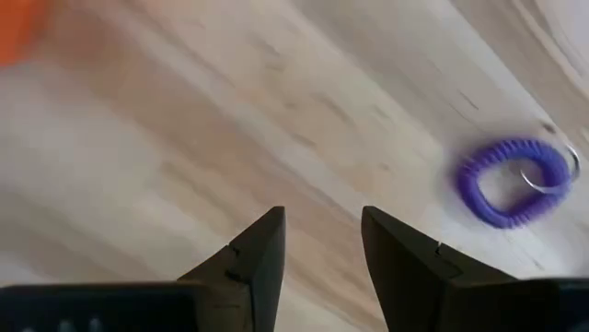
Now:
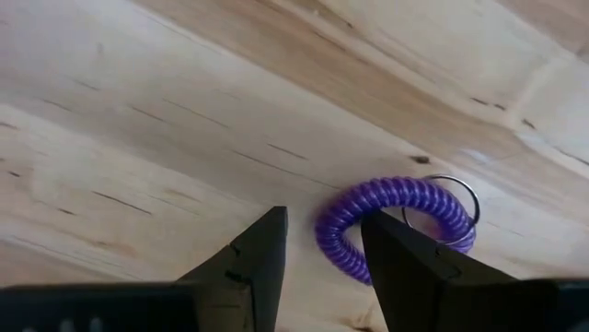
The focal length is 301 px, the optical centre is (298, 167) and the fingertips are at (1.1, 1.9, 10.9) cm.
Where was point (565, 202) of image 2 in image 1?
out of view
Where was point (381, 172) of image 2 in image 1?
[520, 130]
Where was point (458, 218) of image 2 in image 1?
[558, 173]
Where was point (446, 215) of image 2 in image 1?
[550, 169]
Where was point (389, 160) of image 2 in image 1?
[528, 123]
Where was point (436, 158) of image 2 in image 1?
[558, 128]
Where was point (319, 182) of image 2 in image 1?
[479, 129]
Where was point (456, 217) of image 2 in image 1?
[556, 172]
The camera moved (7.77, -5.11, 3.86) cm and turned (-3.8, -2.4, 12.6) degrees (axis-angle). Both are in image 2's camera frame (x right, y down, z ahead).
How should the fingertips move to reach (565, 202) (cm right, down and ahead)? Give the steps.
In image 1: out of view, so can't triangulate
Depth by eye: about 10.3 cm
Right of the camera: about 9.3 cm
Down from the camera: about 1.2 cm
Offset = (right, down, depth) - fingertips = (9.3, 1.2, 10.3) - (1.1, 1.9, 10.9) = (8.2, -0.7, -0.6) cm
Between the fingers? no
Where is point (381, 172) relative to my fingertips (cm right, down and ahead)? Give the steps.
In image 1: (520, 130)
Lens distortion: small
With the camera's turn undone = (520, 130) rotated by (3.8, 2.4, -12.6) degrees = (527, 57)
Disparity in x = 527 - 381 = 146 px
Pixels from centre = 527 - 298 = 229 px
Depth = (focal length * move right - pixels from centre * move ahead) / disparity = (301 * 7.77 - 229 * 3.86) / 146 = (2338.77 - 883.94) / 146 = 1454.83 / 146 = 10.0 cm
Right of the camera = (x - centre x) * depth / focal length = (381 - 298) * 10.0 / 301 = 2.8 cm
Down from the camera = (y - centre y) * depth / focal length = (172 - 167) * 10.0 / 301 = 0.2 cm
Offset = (right, down, depth) - fingertips = (2.8, 0.2, 10.0) - (1.1, 1.9, 10.9) = (1.7, -1.7, -0.9) cm
Between the fingers? no
